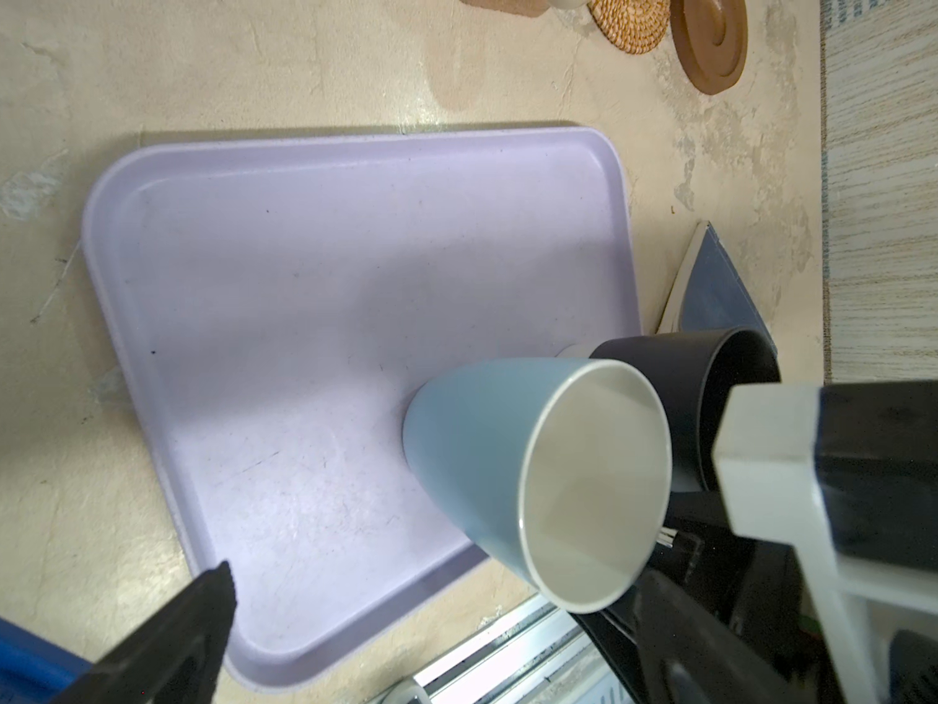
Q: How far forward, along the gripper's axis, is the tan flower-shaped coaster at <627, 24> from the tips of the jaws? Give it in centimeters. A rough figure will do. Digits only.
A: 31
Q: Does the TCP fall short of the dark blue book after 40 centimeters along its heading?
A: no
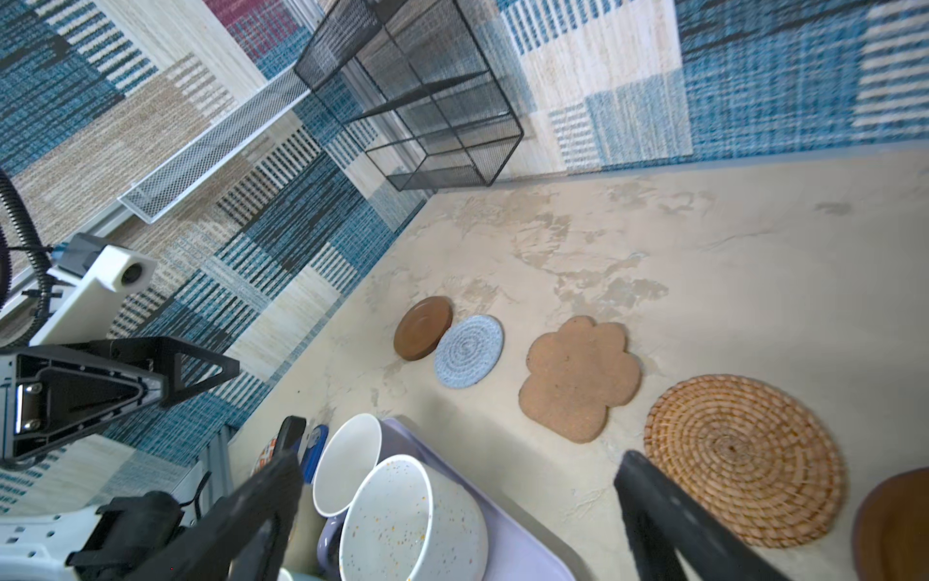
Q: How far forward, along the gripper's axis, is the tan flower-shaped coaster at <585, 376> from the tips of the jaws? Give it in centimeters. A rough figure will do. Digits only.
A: 19
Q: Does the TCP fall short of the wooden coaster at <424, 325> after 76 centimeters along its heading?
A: no
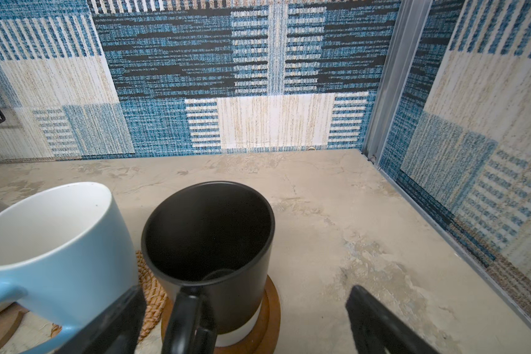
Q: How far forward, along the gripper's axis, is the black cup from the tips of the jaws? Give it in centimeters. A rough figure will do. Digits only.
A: 9
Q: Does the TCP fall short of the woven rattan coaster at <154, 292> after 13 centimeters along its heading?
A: no
